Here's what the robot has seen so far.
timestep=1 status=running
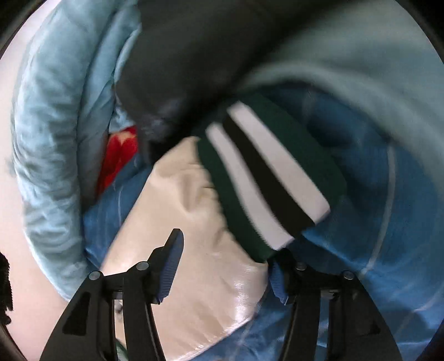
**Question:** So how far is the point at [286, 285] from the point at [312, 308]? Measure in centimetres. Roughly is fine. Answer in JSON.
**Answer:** {"estimate_cm": 2}

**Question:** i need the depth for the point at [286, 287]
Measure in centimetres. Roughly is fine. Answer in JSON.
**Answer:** {"estimate_cm": 6}

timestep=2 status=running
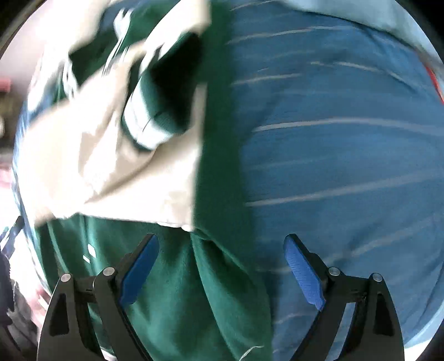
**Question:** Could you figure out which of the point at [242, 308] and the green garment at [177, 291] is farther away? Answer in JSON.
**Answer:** {"estimate": "green garment at [177, 291]"}

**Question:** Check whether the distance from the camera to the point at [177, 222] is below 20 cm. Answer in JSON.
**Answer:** {"estimate": true}

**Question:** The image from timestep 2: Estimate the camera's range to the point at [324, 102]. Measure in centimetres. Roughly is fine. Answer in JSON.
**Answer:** {"estimate_cm": 11}

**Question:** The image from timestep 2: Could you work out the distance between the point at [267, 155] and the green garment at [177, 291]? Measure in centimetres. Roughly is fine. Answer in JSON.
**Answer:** {"estimate_cm": 14}

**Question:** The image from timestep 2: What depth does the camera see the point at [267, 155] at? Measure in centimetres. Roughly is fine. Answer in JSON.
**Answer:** {"estimate_cm": 13}

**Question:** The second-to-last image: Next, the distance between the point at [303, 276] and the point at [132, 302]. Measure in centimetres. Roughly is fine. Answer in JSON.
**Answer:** {"estimate_cm": 8}

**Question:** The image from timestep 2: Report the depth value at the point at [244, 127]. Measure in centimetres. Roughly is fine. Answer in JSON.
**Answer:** {"estimate_cm": 13}

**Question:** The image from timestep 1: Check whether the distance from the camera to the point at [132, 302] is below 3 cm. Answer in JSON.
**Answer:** {"estimate": false}

